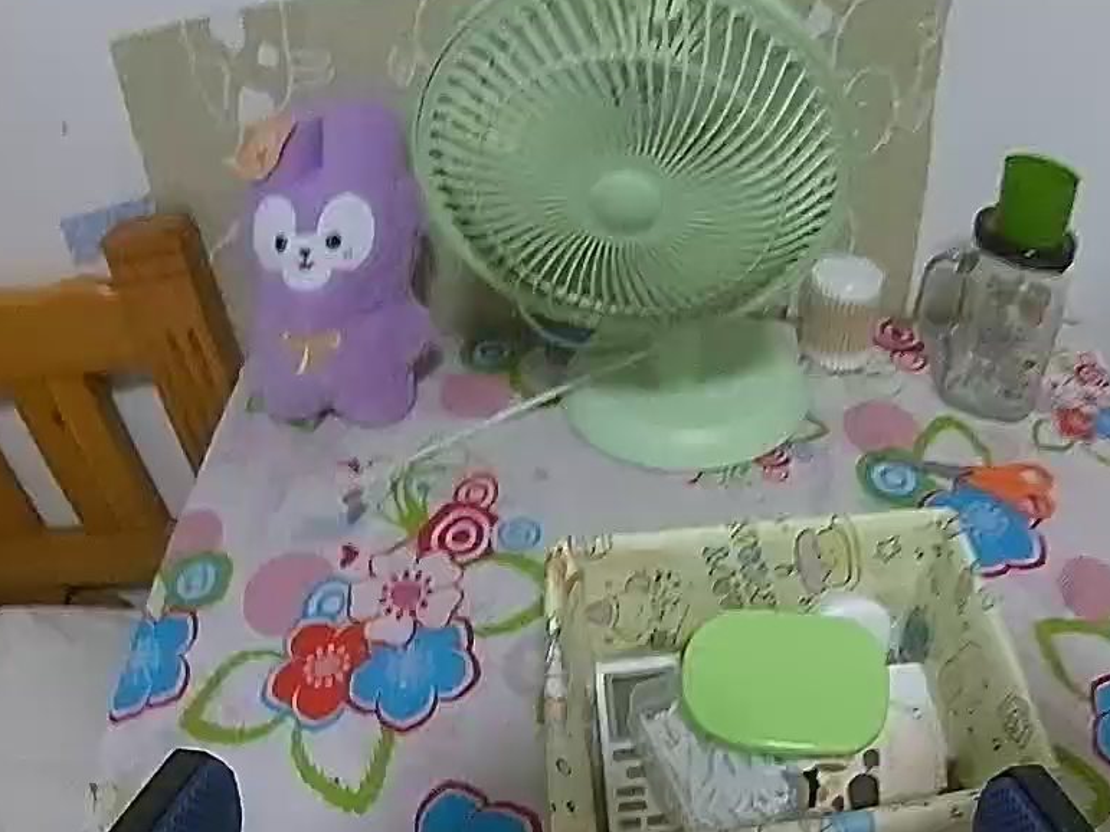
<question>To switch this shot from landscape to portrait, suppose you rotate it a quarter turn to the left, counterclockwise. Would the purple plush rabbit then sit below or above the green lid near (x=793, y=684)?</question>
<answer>Below.</answer>
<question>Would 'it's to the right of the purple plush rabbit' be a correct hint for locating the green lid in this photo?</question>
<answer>Yes.</answer>
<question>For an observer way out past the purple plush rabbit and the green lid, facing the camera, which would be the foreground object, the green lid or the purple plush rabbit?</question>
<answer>The purple plush rabbit.</answer>
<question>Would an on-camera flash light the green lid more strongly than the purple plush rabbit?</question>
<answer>Yes.</answer>
